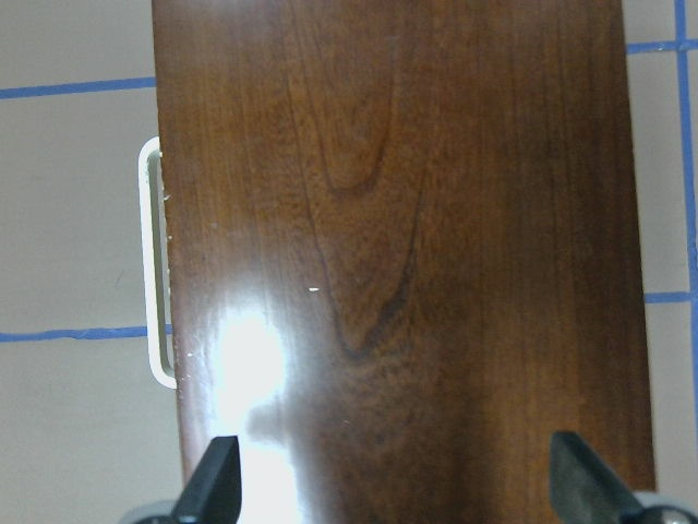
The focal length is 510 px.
(1) How far does pixel (510, 393) lie from the point of view of this shot?
A: 0.16 m
B: 0.09 m
C: 0.28 m
D: 0.50 m
Solution: C: 0.28 m
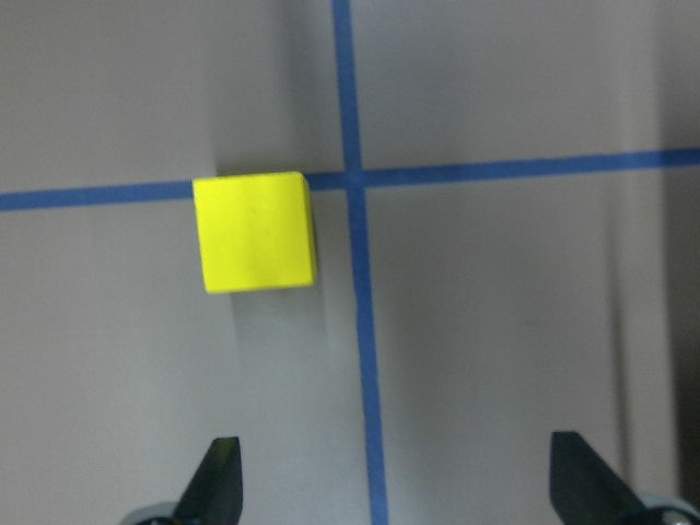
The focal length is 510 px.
(2) How far does pixel (163, 136) lie from the point of view of this shot?
A: 1.22 m
B: 0.59 m
C: 0.28 m
D: 2.54 m
Solution: C: 0.28 m
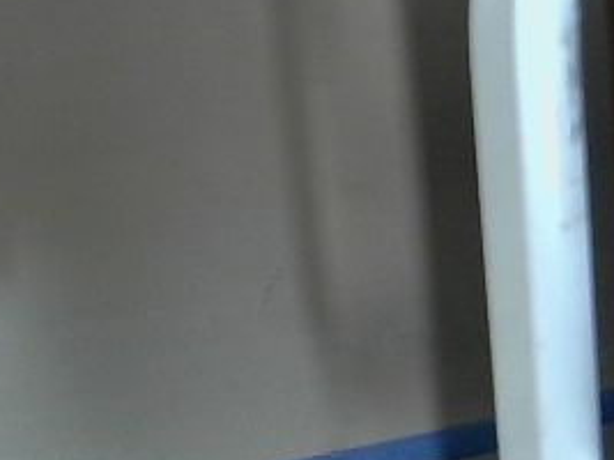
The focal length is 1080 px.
(3) How far does pixel (129, 70) lie from the point of view of this shot?
A: 0.26 m
B: 0.37 m
C: 0.53 m
D: 0.18 m
Solution: A: 0.26 m
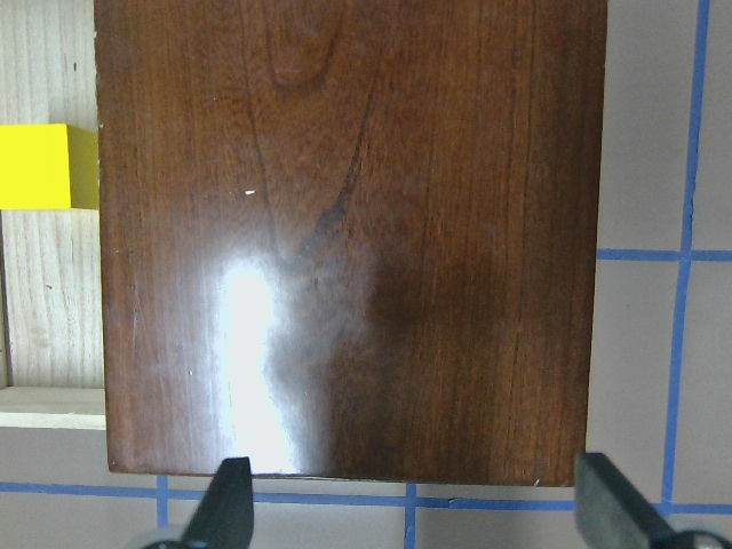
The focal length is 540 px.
(4) How far does pixel (679, 267) lie from the point of view of this shot?
A: 0.49 m
B: 0.88 m
Solution: A: 0.49 m
